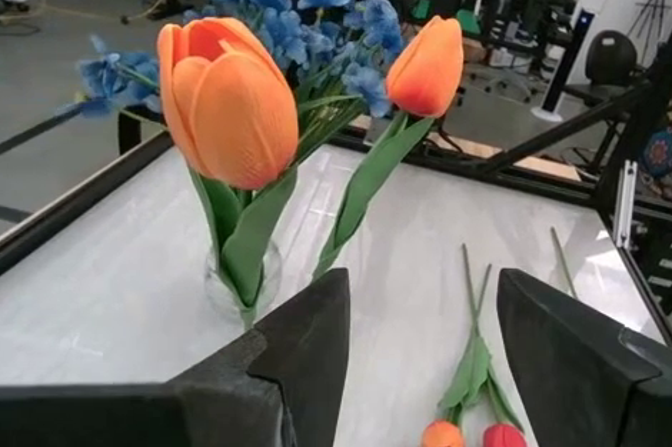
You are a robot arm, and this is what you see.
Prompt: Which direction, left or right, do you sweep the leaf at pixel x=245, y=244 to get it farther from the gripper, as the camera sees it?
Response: Left

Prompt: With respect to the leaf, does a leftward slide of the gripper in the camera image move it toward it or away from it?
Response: Toward it

